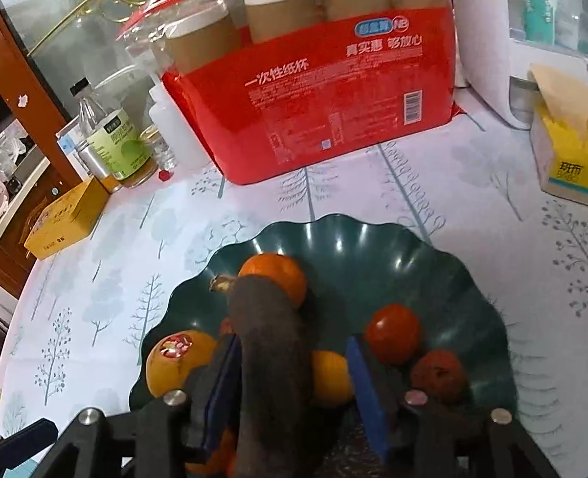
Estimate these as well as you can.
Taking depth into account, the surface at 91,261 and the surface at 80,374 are 16.8 centimetres apart.
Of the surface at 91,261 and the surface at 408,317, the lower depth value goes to the surface at 408,317.
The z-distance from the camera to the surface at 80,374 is 22.5 centimetres.
